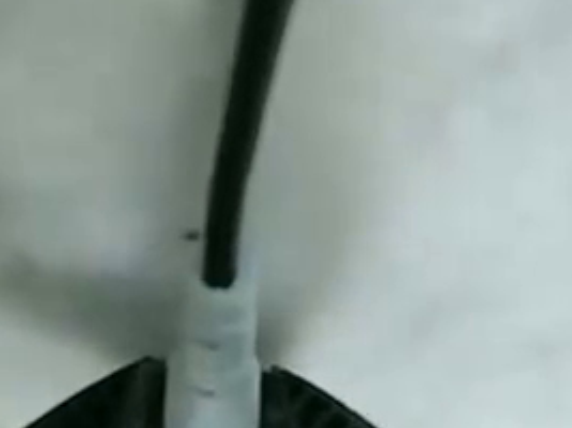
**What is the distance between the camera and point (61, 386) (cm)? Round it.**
13 cm

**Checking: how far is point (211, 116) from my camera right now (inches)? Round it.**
4 in

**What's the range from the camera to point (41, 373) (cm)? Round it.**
13 cm

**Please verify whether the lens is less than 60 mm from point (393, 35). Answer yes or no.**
no

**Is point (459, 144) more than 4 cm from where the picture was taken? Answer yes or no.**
yes

